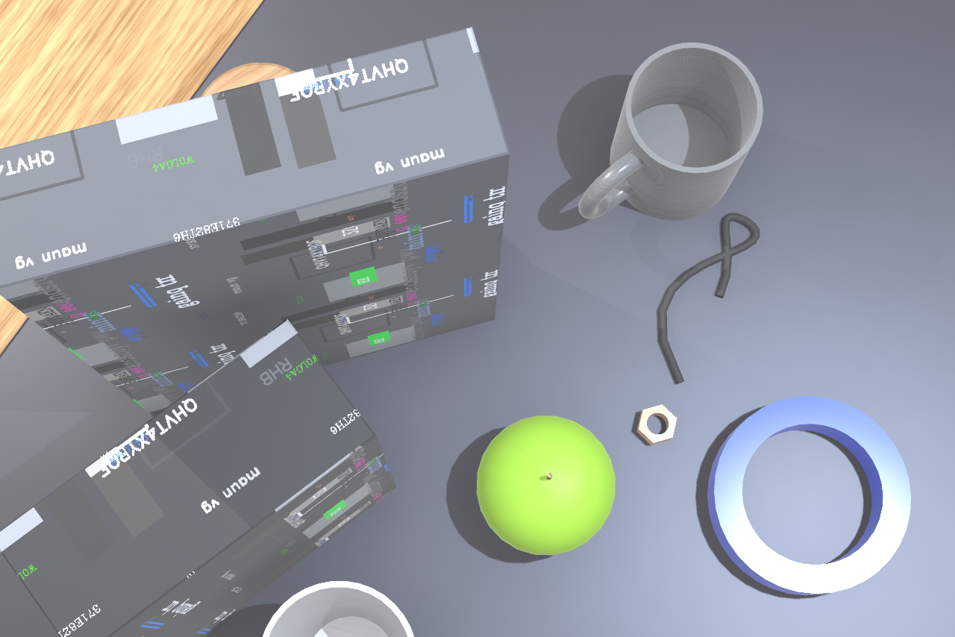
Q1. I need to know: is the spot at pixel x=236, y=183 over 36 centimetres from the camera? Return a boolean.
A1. true

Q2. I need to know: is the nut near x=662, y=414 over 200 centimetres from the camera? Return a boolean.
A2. false

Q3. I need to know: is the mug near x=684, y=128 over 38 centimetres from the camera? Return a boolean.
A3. true

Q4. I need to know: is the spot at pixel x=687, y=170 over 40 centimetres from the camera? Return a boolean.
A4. true

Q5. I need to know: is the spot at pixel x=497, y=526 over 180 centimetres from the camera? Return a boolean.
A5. false

